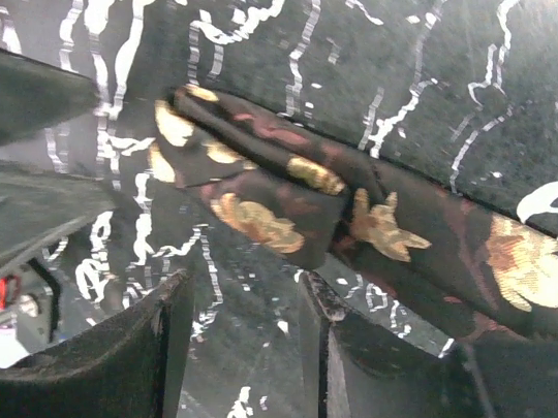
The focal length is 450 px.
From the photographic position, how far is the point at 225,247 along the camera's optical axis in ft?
0.71

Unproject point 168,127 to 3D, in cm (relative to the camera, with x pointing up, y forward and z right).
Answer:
(3.1, 17.3, -4.3)

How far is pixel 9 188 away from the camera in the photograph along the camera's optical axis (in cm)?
14.4

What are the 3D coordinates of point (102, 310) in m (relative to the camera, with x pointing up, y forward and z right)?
(-0.069, 0.300, -0.121)

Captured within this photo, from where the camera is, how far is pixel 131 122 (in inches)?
9.08

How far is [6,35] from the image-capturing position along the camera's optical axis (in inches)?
10.71

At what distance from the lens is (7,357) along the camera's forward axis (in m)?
0.43

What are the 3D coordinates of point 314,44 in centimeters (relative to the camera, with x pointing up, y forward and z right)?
(5.9, 16.5, 1.3)

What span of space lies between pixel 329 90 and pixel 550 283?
0.314ft

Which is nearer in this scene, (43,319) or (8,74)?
(8,74)

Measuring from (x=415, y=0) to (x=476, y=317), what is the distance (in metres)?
0.10

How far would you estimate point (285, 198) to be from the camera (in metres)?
0.15

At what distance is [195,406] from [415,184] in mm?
202

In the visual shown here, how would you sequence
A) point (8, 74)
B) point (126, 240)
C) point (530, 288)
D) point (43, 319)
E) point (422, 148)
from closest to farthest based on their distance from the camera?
point (530, 288) → point (422, 148) → point (8, 74) → point (126, 240) → point (43, 319)

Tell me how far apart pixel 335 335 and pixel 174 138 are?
0.371 ft

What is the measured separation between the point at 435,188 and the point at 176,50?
0.419ft

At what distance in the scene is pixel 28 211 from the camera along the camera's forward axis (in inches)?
5.95

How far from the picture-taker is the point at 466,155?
146mm

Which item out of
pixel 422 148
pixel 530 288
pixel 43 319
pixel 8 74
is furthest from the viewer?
pixel 43 319

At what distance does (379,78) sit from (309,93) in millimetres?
28

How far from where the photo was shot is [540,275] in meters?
0.13

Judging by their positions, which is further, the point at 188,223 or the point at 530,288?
the point at 188,223

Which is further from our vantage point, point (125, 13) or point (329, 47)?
point (125, 13)
